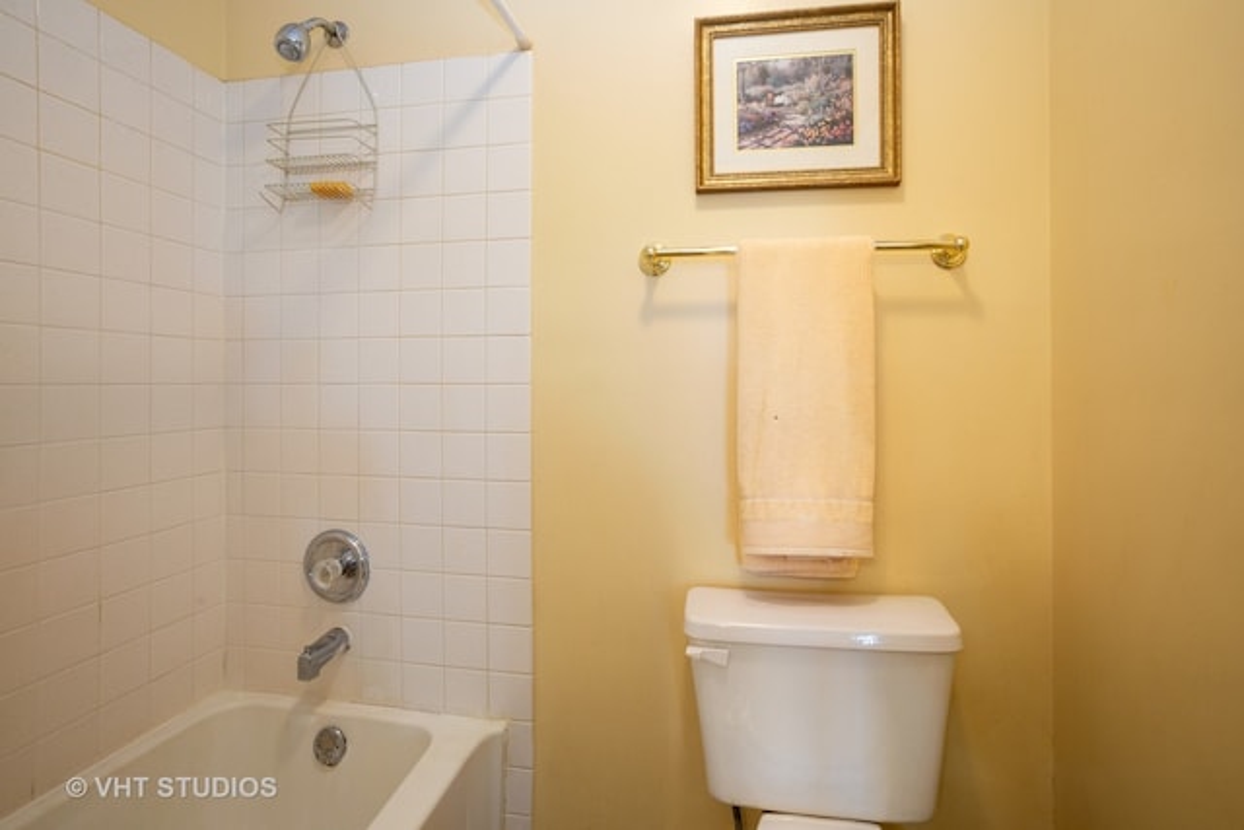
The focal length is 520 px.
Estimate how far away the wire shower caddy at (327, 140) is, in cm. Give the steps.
Opposite edges: (322, 43), (322, 201)
Real span ≈ 36.3 cm
Apparent span = 201 − 43 = 158 px
Distance from the camera = focal length × real span / apparent span = 520 × 36.3 / 158 = 119.5 cm
